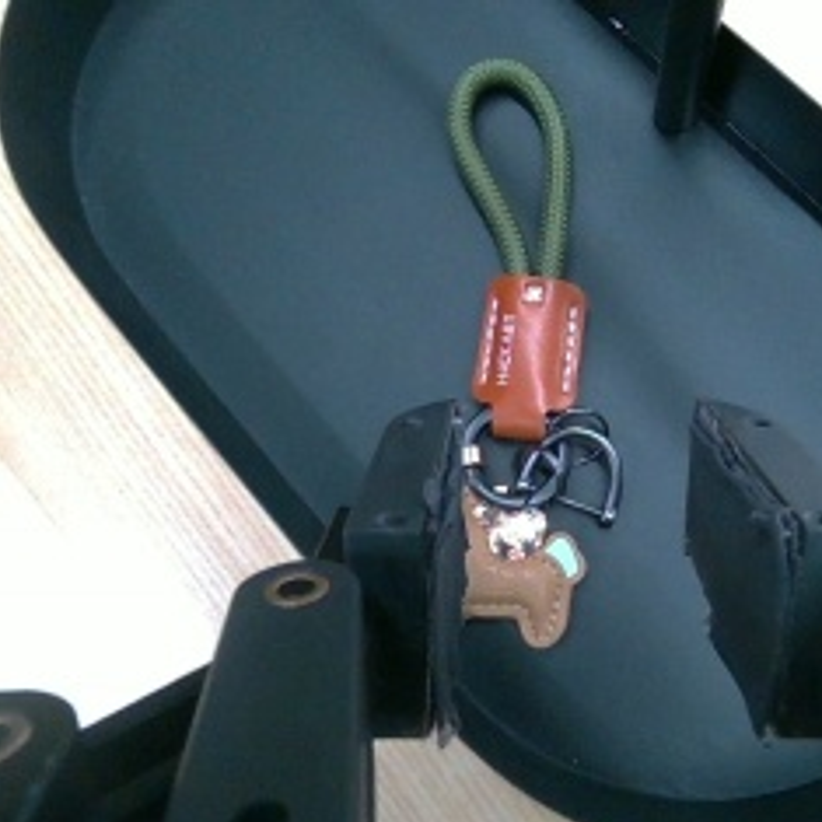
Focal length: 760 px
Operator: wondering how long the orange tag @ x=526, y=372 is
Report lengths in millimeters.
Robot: That's around 41mm.
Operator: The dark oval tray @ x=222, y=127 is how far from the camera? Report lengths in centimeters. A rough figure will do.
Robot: It's 22cm away.
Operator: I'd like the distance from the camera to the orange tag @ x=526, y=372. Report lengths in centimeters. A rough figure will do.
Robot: 19cm from the camera.
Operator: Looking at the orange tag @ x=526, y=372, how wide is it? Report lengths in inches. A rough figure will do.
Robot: It measures about 1in.
